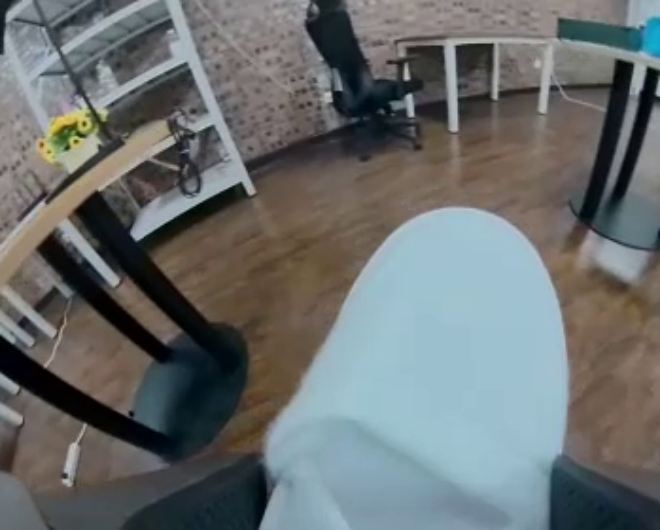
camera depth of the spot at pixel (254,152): 2.54 metres
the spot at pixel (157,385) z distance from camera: 1.09 metres
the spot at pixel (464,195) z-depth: 1.43 metres
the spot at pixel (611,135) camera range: 0.79 metres
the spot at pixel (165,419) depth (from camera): 0.95 metres
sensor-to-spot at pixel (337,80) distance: 1.96 metres
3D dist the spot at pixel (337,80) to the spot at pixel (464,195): 1.27 metres
